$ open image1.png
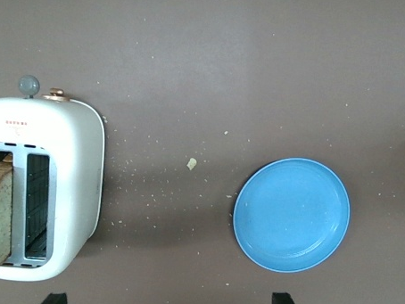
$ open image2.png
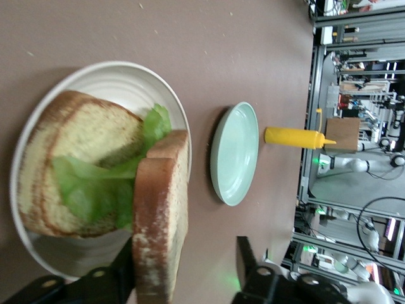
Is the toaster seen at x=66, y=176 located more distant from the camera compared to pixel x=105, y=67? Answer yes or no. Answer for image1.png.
No
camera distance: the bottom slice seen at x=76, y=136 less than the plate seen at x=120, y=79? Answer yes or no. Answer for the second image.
Yes
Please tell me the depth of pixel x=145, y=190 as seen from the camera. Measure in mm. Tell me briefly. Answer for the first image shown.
Depth: 567 mm.
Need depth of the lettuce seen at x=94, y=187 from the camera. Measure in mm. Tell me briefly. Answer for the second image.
187 mm or so.
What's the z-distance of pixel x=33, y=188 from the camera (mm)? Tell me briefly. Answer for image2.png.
Approximately 148 mm.
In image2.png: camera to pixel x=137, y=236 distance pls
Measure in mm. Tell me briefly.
120 mm.
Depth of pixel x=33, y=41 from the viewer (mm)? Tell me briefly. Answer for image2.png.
Roughly 171 mm from the viewpoint.
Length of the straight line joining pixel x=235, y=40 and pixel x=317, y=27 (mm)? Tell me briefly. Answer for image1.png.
Close to 133 mm.
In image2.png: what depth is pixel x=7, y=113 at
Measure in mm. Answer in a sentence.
Pixel x=7, y=113 sits about 163 mm away.
